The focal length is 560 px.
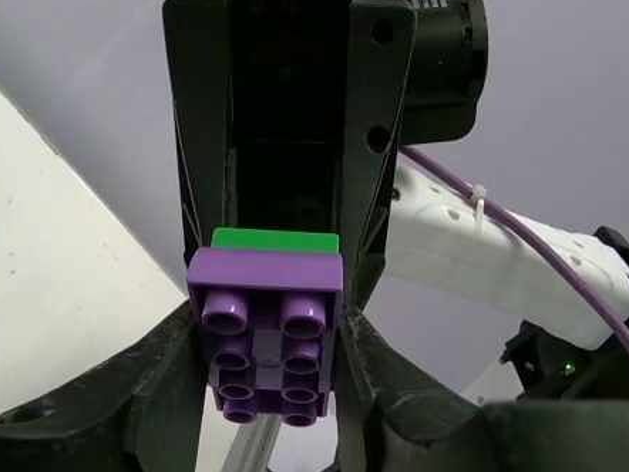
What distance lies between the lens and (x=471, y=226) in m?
0.330

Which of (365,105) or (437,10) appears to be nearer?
(365,105)

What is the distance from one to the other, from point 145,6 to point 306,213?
556 mm

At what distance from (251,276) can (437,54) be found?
187mm

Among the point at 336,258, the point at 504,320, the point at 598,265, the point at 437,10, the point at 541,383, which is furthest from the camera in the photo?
the point at 504,320

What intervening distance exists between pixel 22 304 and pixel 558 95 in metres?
0.598

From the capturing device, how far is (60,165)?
0.678 meters

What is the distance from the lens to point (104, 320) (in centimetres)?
58.4

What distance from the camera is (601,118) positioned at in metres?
0.629

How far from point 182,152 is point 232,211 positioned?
0.97 inches

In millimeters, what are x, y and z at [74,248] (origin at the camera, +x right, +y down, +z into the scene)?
(-269, 14, 613)

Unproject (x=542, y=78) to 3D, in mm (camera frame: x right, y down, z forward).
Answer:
(250, -172, 626)

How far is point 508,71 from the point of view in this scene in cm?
62.8

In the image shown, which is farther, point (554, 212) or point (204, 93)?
point (554, 212)

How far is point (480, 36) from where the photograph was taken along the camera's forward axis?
264 mm

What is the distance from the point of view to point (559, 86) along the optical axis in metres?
0.625

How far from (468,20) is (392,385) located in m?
0.224

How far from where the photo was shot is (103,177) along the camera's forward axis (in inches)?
29.45

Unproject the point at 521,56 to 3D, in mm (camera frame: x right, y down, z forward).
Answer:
(226, -196, 622)

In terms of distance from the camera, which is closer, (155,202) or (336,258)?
(336,258)

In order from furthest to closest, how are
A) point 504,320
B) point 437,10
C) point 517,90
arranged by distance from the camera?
1. point 504,320
2. point 517,90
3. point 437,10

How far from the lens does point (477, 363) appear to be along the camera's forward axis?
2.520 ft

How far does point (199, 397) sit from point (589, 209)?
643 mm
